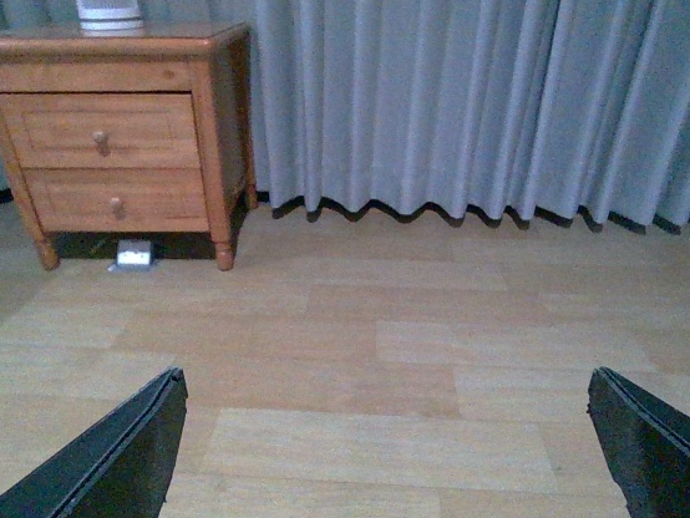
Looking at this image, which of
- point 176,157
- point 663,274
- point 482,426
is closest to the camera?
point 482,426

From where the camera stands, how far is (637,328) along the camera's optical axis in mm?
1008

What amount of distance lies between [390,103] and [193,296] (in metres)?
0.66

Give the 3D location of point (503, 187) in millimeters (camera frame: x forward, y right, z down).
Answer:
(1310, 417, -188)

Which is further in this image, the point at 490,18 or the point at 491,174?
the point at 491,174

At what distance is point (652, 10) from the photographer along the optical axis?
1061 mm

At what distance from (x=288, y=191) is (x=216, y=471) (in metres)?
0.81

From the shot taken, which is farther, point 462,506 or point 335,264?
point 335,264

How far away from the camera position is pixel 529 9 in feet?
3.52

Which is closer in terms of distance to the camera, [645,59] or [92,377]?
[92,377]

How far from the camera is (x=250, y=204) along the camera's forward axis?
4.783ft

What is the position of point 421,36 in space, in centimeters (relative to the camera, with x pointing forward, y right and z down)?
(110.9, 16.9, -49.2)

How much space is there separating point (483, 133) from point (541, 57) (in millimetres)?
208

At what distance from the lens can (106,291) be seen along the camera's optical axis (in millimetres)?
1111

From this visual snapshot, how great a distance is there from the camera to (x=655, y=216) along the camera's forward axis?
4.546 ft

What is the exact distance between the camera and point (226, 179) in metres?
1.07

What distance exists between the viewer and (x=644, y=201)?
4.145 feet

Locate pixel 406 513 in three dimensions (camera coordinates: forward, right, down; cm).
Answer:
(65.0, 8.2, 34.1)

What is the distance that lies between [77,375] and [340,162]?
783 millimetres

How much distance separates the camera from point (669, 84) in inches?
44.00

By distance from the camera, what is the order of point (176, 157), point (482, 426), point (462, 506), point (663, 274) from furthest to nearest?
point (663, 274)
point (176, 157)
point (482, 426)
point (462, 506)

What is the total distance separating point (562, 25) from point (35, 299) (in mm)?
1295

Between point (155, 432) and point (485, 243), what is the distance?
1.29m
